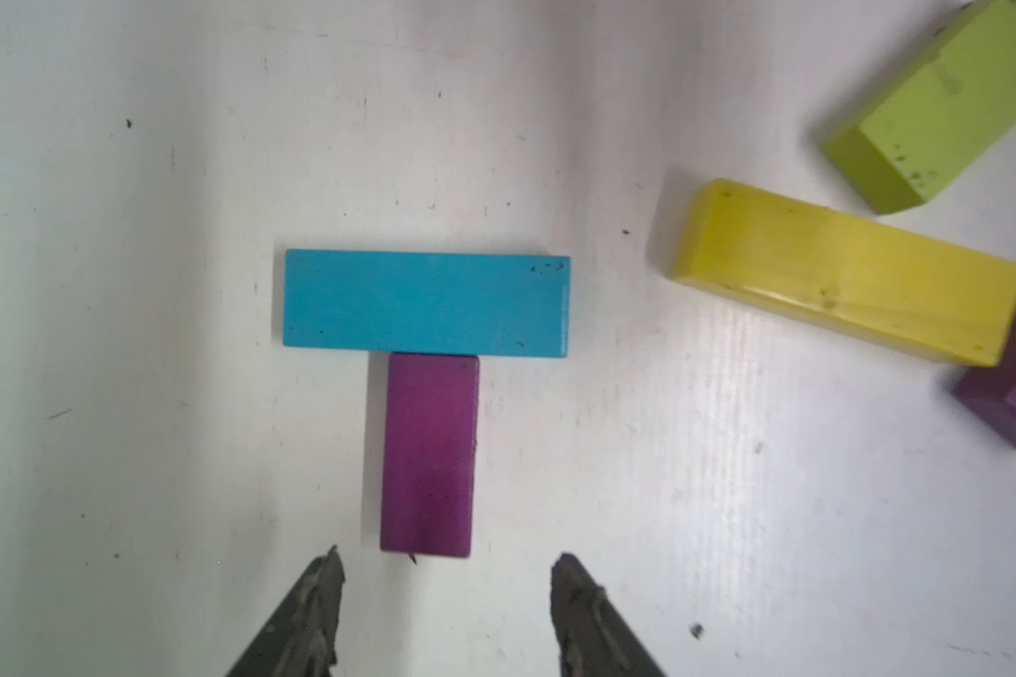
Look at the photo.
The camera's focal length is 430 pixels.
* **true length of the purple block at (x=435, y=383) (inches):** 2.3
* **width of the purple block at (x=435, y=383) in scene (inches):** 1.1
* **the light blue block at (x=366, y=300) overall length (inches):** 3.5
